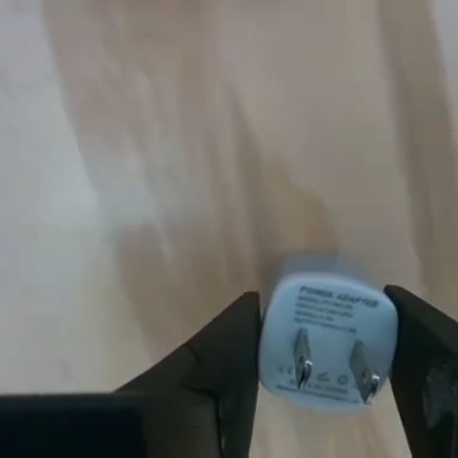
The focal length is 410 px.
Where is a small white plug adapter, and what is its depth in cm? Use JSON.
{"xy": [328, 346], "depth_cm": 8.9}
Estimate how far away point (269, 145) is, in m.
0.124
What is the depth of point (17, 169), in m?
0.121
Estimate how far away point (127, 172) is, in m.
0.123
